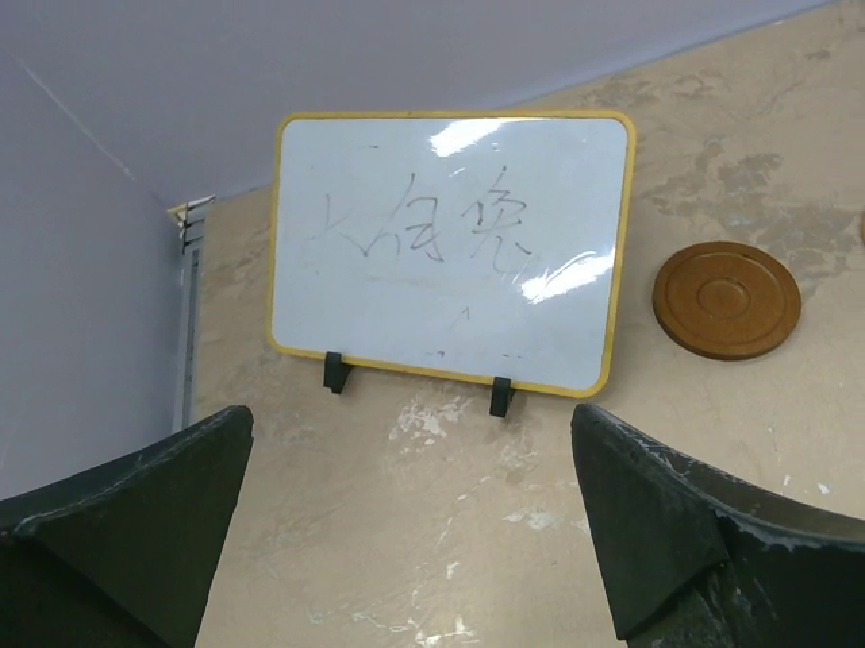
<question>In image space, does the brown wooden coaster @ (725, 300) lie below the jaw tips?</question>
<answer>no</answer>
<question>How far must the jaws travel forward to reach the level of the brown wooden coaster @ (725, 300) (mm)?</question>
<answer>222</answer>
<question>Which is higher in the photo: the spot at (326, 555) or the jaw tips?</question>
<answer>the jaw tips</answer>
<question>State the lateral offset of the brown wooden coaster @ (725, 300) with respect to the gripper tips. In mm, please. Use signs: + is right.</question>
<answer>+244</answer>
